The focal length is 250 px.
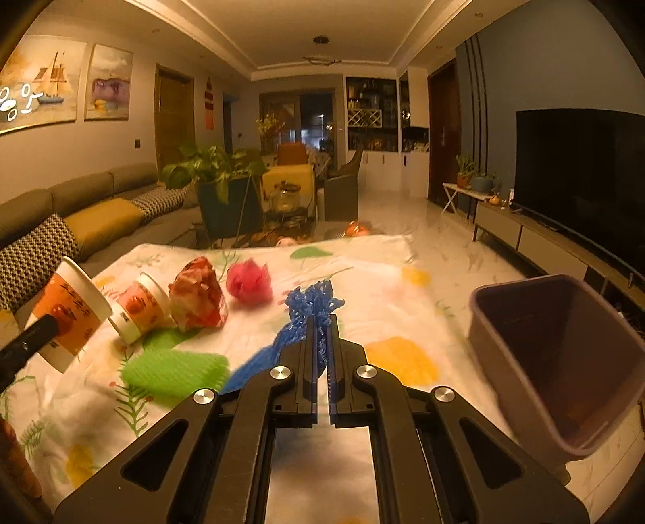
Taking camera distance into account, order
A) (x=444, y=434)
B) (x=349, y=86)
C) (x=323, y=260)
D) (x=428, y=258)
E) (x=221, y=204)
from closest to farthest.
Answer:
1. (x=444, y=434)
2. (x=323, y=260)
3. (x=221, y=204)
4. (x=428, y=258)
5. (x=349, y=86)

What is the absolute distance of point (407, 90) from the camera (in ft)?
11.347

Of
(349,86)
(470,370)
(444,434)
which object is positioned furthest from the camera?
(349,86)

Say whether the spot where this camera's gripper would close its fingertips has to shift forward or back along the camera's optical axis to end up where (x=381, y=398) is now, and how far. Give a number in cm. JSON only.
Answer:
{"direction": "back", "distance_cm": 6.6}

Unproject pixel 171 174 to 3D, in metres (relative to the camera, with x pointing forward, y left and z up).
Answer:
(0.485, 0.357, 0.214)

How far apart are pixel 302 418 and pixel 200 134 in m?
3.946

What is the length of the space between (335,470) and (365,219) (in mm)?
2720

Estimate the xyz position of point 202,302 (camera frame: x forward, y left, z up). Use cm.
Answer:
(25.7, 13.6, -4.3)

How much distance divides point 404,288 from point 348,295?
0.247 feet

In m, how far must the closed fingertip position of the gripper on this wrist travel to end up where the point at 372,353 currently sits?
0.104

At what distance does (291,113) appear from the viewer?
4181 mm

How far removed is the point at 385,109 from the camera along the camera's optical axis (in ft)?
12.997

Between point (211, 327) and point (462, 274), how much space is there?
5.270ft

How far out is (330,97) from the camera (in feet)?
13.101

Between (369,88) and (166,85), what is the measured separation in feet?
11.603

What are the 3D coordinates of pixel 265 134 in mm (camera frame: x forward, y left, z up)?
(3271, 841, 1924)

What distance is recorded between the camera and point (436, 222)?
2.573 metres

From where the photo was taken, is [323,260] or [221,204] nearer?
[323,260]

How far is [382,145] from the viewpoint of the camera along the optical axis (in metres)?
4.278

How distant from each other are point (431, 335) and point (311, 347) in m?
0.193

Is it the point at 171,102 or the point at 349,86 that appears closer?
the point at 171,102

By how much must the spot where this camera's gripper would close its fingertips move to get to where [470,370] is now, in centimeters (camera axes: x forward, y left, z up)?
(6.5, -14.1, -6.5)

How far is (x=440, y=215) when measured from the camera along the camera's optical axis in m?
2.856

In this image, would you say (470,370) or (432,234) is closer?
(470,370)

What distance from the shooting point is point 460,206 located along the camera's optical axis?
273.7 cm

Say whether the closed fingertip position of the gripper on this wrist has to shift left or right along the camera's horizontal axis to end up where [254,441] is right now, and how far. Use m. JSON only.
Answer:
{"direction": "left", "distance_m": 0.017}

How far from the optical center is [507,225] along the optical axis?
1458 mm
